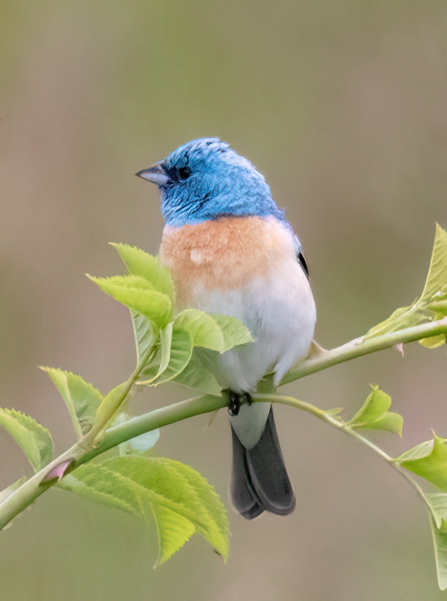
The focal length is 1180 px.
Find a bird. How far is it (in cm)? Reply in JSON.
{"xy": [244, 288], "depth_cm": 42.4}
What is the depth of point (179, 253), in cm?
42.5
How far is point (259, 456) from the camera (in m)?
0.51
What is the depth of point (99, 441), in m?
0.30
